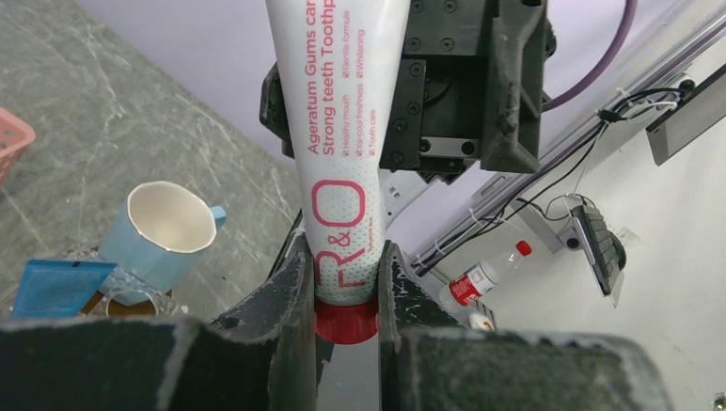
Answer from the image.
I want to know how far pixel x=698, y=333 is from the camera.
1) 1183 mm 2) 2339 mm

1) 1183 mm

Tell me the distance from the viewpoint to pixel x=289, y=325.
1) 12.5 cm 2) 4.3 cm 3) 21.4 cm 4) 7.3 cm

4) 7.3 cm

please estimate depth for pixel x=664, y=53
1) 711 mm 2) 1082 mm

1) 711 mm

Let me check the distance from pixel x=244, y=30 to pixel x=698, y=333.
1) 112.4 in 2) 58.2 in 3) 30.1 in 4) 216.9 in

2) 58.2 in

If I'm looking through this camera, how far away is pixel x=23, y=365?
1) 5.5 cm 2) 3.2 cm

2) 3.2 cm

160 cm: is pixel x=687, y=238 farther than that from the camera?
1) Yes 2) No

2) No

